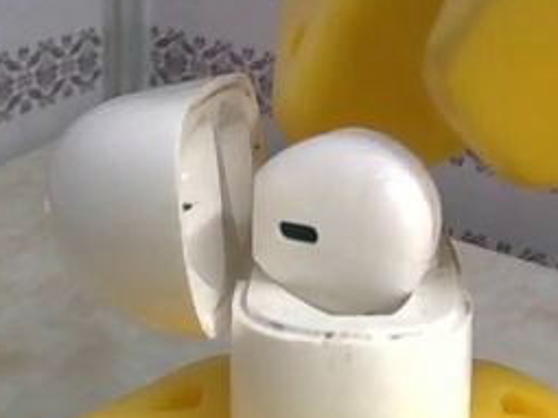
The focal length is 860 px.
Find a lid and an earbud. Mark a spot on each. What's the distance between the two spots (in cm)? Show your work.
Lid: at (154, 167), depth: about 7.0 cm
Earbud: at (349, 222), depth: about 7.0 cm
Gap across the image: about 1.6 cm
Depth gap = 7.0 - 7.0 = 0.0 cm
Total distance = sqrt(gap across the image^2 + depth gap^2) = sqrt(1.6^2 + 0.0^2) = 1.6 cm
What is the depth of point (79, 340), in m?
0.580
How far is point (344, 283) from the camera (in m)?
0.070
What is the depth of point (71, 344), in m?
0.576
